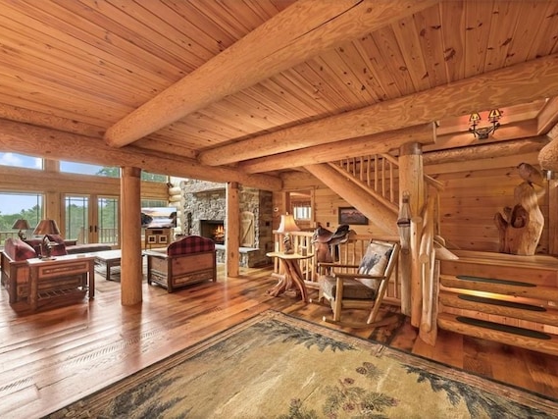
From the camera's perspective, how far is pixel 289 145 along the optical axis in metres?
3.40

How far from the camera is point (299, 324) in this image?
10.1ft

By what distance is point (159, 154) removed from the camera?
13.3 ft

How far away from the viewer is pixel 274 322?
3.13 m

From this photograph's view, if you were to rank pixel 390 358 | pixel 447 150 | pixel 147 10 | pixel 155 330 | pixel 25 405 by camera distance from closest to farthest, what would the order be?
pixel 147 10
pixel 25 405
pixel 390 358
pixel 155 330
pixel 447 150

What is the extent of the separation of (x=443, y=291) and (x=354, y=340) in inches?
48.6

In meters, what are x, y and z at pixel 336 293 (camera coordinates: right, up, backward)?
(0.72, -1.05, -3.12)

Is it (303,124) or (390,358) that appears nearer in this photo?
(390,358)

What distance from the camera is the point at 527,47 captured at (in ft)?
5.73

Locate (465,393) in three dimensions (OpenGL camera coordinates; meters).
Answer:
(1.41, -1.39, -1.89)

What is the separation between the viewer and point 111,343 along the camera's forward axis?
2.59 m

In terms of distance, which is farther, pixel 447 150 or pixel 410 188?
pixel 447 150

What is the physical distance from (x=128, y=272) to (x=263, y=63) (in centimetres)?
358

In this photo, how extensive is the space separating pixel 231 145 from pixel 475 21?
10.5 feet

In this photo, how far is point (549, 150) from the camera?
9.25 feet

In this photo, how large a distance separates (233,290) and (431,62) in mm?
4093

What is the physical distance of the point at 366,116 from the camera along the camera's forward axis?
2.68m

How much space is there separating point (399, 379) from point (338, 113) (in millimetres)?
2665

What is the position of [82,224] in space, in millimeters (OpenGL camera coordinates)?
(-6728, -499, -8530)

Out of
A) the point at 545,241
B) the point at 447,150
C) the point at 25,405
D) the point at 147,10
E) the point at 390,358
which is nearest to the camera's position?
the point at 147,10

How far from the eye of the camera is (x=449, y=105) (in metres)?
2.21

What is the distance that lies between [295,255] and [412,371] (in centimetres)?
230

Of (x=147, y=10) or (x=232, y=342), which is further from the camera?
(x=232, y=342)
